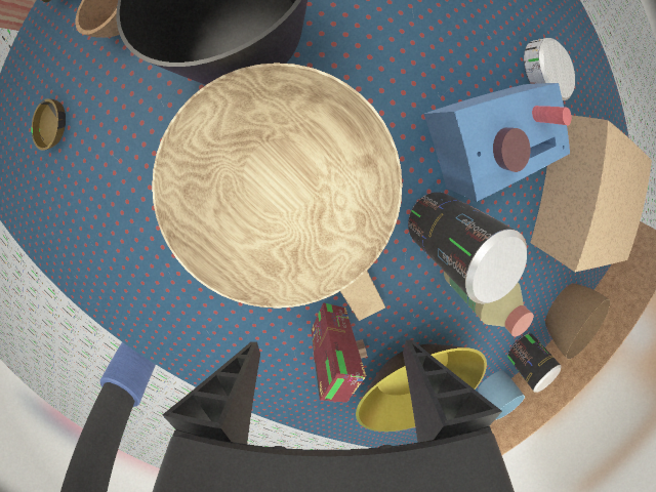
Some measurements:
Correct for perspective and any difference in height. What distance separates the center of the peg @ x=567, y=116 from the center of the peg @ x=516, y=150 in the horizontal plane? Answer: 6.1 centimeters
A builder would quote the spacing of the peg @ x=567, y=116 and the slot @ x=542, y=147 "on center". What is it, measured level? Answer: 3.7 centimeters
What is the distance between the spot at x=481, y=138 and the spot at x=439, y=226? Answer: 8.9 centimeters
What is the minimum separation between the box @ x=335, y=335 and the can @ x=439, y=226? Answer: 11.4 centimeters
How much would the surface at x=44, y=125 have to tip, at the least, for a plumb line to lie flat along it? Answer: 88 deg
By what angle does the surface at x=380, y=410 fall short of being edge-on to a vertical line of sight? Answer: 39 deg
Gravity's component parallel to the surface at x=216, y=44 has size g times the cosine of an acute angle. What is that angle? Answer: 90 deg
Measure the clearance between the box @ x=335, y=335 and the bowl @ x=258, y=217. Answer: 6.8 centimeters
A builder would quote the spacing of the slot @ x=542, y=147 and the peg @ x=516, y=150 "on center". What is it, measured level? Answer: 5.8 centimeters
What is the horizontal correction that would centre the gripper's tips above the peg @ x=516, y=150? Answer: 21.1 centimeters
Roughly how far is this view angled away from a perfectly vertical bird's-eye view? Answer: 25 deg
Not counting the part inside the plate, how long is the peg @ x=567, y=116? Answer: 4.0 centimeters
